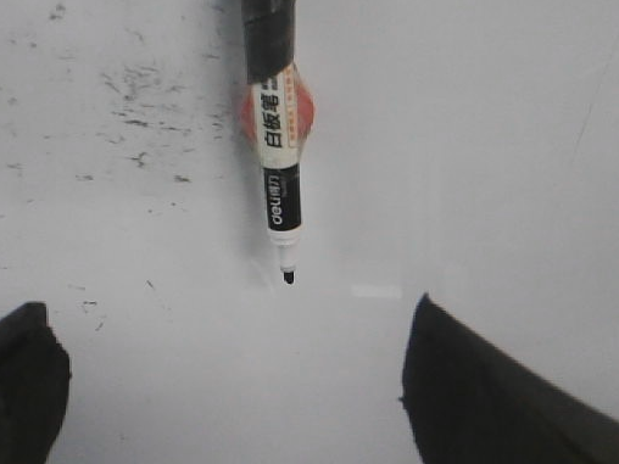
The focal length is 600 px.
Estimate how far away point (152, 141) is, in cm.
24.7
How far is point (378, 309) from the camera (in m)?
0.298
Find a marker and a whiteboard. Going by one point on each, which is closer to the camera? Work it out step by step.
Marker: pixel (278, 108), depth ≈ 21.6 cm
Whiteboard: pixel (53, 155), depth ≈ 24.6 cm
Comparison: 21.6 < 24.6
Closer: marker
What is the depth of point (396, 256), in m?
0.283
